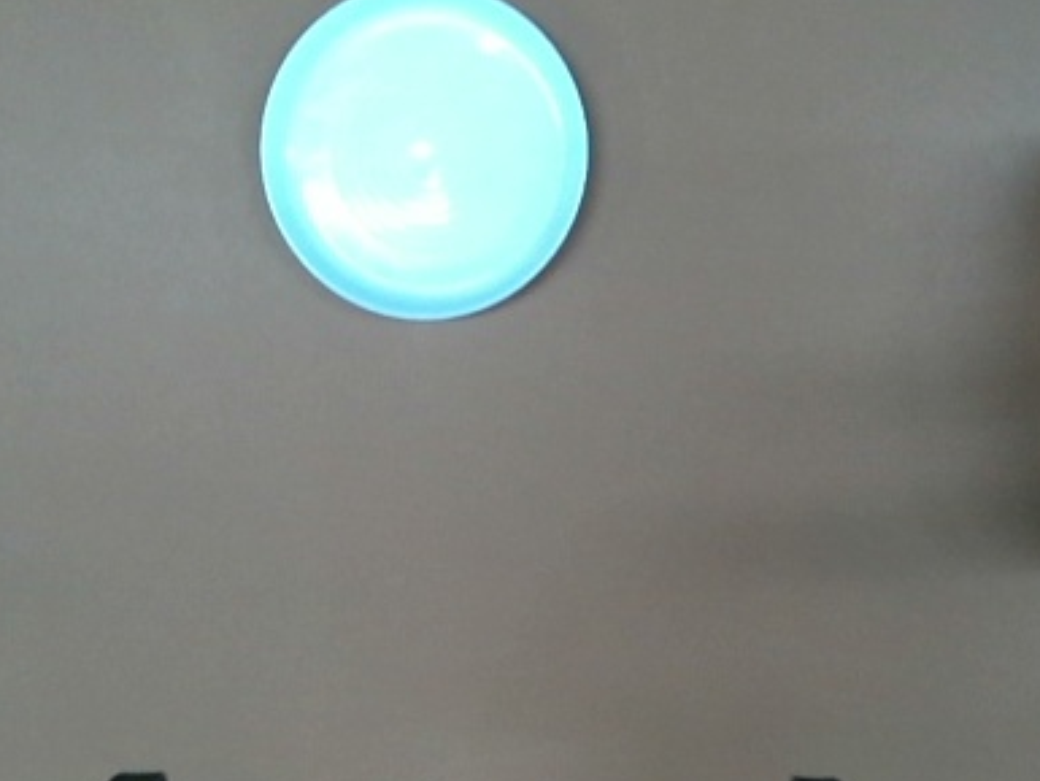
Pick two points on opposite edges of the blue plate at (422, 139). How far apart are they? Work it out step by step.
Actual span: about 18.5 cm
Edges: (260, 149), (587, 149)
Span in the image = 587 - 260 = 327 px
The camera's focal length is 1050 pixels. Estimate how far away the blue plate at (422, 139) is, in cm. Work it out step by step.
Depth = focal length * actual span / span in the image = 1050 * 18.5 / 327 = 59.4 cm
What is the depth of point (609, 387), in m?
0.623
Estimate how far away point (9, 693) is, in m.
0.666
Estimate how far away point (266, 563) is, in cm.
64.6
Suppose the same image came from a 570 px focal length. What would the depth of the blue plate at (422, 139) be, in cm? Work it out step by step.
Depth = focal length * actual span / span in the image = 570 * 18.5 / 327 = 32.2 cm
